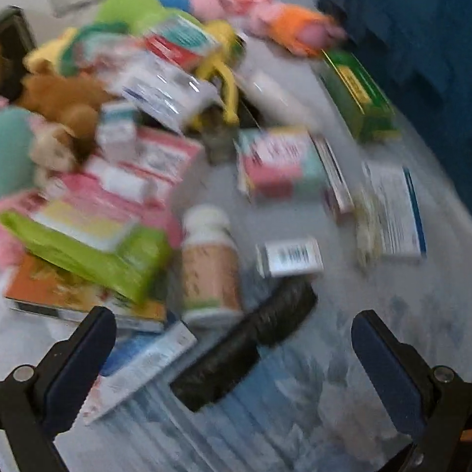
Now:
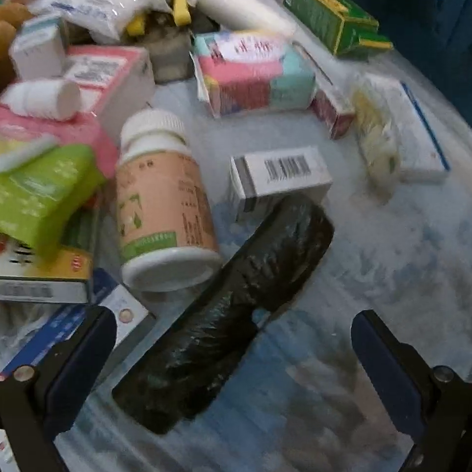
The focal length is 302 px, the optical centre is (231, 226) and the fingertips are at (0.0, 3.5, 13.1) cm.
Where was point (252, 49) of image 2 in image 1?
[283, 152]
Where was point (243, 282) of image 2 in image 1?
[254, 328]
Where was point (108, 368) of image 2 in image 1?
[164, 370]
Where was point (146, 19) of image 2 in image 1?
[203, 116]
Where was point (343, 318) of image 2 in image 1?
[317, 355]
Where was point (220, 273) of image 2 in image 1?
[241, 322]
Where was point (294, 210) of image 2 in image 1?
[292, 286]
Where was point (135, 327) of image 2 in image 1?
[187, 347]
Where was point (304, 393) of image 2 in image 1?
[285, 399]
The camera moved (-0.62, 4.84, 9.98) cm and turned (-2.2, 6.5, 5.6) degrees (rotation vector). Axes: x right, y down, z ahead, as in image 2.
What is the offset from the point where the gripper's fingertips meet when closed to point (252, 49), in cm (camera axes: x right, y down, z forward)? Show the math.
In image 1: (283, 152)
Lens distortion: too large to triangulate
Depth ≈ 21.3 cm
Right of the camera ≈ 1.7 cm
Down from the camera ≈ -14.2 cm
From the fingertips = (right, down, depth) - fingertips = (1.7, -14.2, 21.3) - (0.0, 3.5, 13.1) = (1.7, -17.7, 8.2) cm
Between the fingers? no
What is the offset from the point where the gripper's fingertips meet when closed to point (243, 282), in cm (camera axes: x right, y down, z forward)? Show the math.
In image 1: (254, 328)
Lens distortion: too large to triangulate
Depth ≈ 15.0 cm
Right of the camera = (x - centre x) * depth / focal length = (243 - 231) * 15.0 / 302 = 0.6 cm
Down from the camera = (y - centre y) * depth / focal length = (282 - 226) * 15.0 / 302 = 2.8 cm
From the fingertips = (right, down, depth) - fingertips = (0.6, 2.8, 15.0) - (0.0, 3.5, 13.1) = (0.6, -0.7, 1.9) cm
Between the fingers? no
